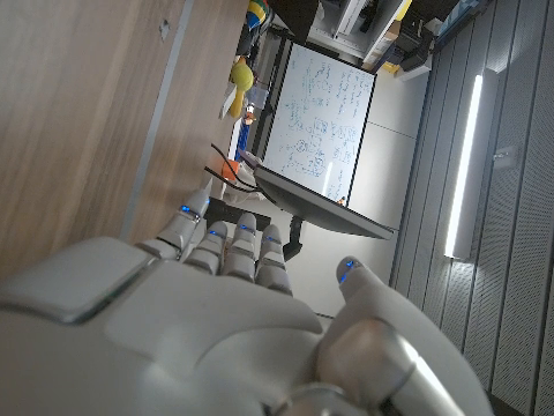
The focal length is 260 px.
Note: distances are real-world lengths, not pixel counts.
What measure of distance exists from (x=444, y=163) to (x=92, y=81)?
2.458m

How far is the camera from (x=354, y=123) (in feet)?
7.198

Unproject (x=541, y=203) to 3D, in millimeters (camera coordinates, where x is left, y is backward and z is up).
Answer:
(-1377, -1266, 19)

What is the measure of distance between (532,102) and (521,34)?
55.3cm

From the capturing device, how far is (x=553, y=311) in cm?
110.2

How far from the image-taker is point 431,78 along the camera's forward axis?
258.1cm

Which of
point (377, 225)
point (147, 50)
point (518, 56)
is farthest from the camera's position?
point (518, 56)

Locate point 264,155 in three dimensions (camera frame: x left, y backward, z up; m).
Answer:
(0.092, -2.089, 0.392)

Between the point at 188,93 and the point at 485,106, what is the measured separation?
7.039ft

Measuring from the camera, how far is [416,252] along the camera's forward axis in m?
2.129

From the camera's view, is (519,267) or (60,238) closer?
(60,238)

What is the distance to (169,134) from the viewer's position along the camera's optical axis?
30.0 centimetres

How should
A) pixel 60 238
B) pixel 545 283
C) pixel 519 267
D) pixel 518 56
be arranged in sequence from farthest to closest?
pixel 518 56 > pixel 519 267 > pixel 545 283 > pixel 60 238

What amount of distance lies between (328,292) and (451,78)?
212.1 cm

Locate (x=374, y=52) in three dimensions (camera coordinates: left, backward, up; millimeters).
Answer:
(-882, -2289, 1286)

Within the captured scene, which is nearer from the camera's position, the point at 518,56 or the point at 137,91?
the point at 137,91

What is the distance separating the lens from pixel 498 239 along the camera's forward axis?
145.5 centimetres

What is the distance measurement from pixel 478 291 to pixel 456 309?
0.188 meters

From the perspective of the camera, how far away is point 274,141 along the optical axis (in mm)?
2103

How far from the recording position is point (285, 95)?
7.011 ft

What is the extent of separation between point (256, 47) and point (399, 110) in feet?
7.250

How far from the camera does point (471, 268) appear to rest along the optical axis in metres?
1.573

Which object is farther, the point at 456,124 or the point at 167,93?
the point at 456,124
